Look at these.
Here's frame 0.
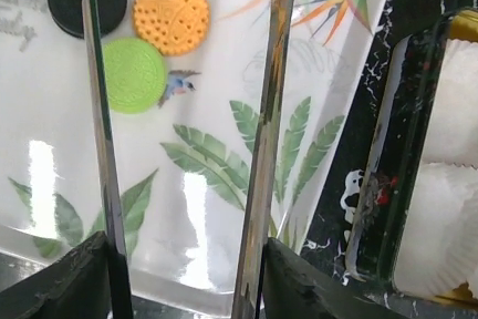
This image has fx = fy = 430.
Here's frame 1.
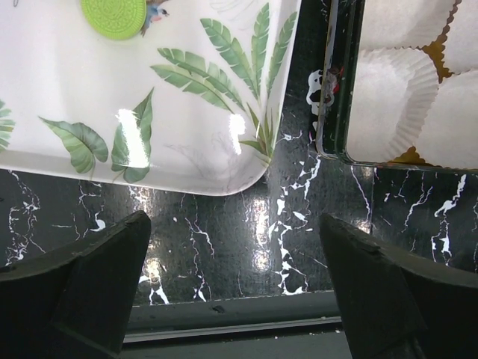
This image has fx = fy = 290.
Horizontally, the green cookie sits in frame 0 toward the left.
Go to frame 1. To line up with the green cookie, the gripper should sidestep left.
